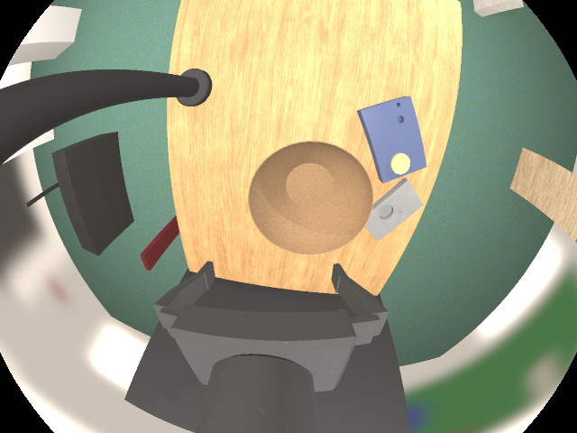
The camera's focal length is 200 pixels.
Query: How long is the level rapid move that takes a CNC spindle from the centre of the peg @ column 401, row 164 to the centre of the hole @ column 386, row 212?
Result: 12.9 cm
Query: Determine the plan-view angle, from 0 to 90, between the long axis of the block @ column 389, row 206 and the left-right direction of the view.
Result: 47°
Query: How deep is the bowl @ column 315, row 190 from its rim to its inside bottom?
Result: 9.9 cm
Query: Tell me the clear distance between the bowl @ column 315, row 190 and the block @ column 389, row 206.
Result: 6.3 cm
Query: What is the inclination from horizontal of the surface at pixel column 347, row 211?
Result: 55°
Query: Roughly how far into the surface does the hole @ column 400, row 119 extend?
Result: 1.4 cm
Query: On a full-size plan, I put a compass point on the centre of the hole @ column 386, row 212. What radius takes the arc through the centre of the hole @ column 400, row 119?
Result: 22.6 cm
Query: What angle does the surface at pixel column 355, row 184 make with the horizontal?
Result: 56°
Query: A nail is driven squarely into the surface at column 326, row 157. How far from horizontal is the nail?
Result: 39°
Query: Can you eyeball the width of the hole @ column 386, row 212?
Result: 4.2 cm
